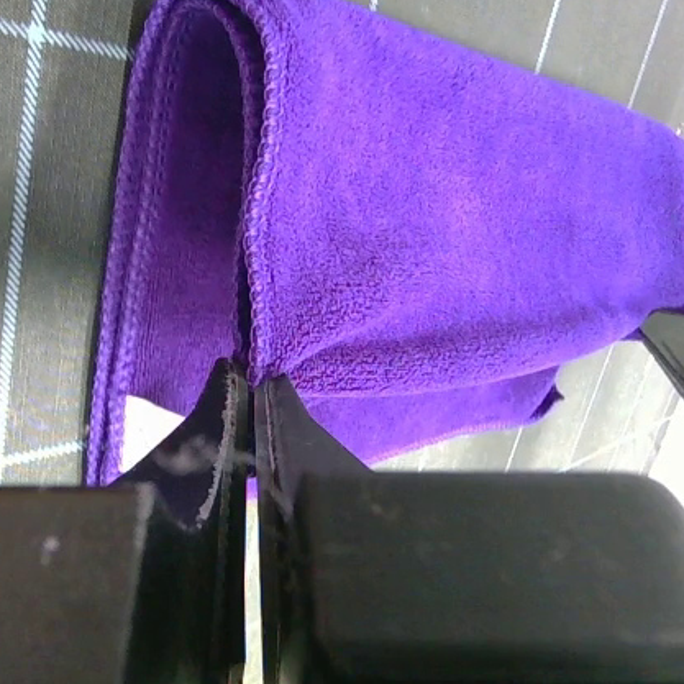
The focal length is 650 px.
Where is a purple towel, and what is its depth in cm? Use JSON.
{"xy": [371, 210], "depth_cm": 17.4}
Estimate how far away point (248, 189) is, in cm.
14.0
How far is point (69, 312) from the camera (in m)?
0.169
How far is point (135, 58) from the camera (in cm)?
15.3
